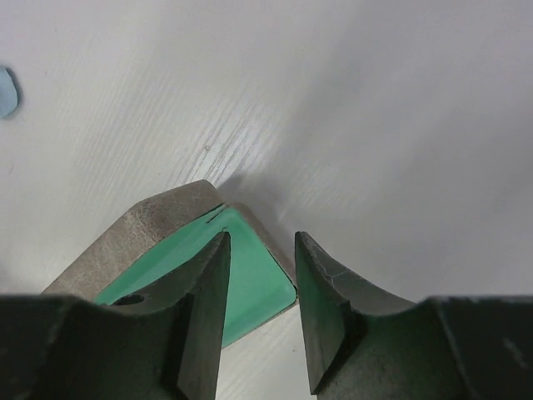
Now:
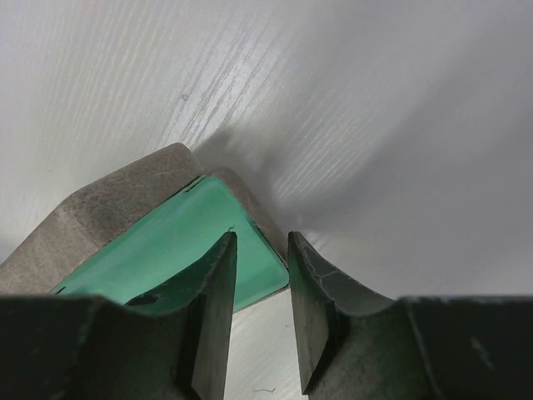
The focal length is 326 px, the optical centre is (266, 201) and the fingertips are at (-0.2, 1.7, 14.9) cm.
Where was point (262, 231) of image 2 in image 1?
[271, 253]
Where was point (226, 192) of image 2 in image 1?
[242, 221]
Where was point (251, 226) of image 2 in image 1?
[262, 249]
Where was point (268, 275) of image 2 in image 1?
[277, 296]
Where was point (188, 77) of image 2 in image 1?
[211, 133]
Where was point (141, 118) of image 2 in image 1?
[170, 166]
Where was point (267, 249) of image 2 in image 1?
[276, 270]
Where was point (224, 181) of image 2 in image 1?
[240, 211]
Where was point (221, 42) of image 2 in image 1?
[238, 106]
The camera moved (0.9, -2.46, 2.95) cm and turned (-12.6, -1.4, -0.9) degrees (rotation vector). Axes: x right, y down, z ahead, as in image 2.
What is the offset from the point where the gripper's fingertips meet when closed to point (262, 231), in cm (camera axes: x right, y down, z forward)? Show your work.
Match in image 1: (271, 253)
Lens distortion: small
Without the rotation = (271, 253) rotated by (12.6, 1.4, 0.9) degrees = (279, 181)
Disparity in y = 181 - 231 = -50 px
Pixels from centre = 181 - 201 = -20 px
Depth = (focal length × move down - pixels from centre × move ahead) / disparity = (326 × (-2.46) - (-20) × 2.95) / (-50) = (-801.96 - (-59)) / (-50) = -742.96 / (-50) = 14.9 cm
Right of the camera = (x - centre x) × depth / focal length = (262 - 266) × 14.9 / 326 = -0.2 cm
Down from the camera = (y - centre y) × depth / focal length = (231 - 201) × 14.9 / 326 = 1.4 cm
From the fingertips = (right, down, depth) - fingertips = (-0.2, 1.4, 14.9) - (-0.2, 1.7, 14.9) = (0.0, -0.3, 0.0) cm
Would closing now pinch that exact spot? yes
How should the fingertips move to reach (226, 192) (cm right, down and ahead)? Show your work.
Match in image 1: (242, 221)
Lens distortion: small
Without the rotation = (242, 221) rotated by (12.6, 1.4, 0.9) degrees = (250, 149)
Disparity in y = 149 - 192 = -43 px
Pixels from centre = 149 - 201 = -52 px
Depth = (focal length × move down - pixels from centre × move ahead) / disparity = (326 × (-2.46) - (-52) × 2.95) / (-43) = (-801.96 - (-153.4)) / (-43) = -648.56 / (-43) = 15.1 cm
Right of the camera = (x - centre x) × depth / focal length = (226 - 266) × 15.1 / 326 = -1.9 cm
Down from the camera = (y - centre y) × depth / focal length = (192 - 201) × 15.1 / 326 = -0.4 cm
From the fingertips = (right, down, depth) - fingertips = (-1.9, -0.4, 15.1) - (-0.2, 1.7, 14.9) = (-1.7, -2.1, 0.2) cm
Would closing now pinch that exact spot? no
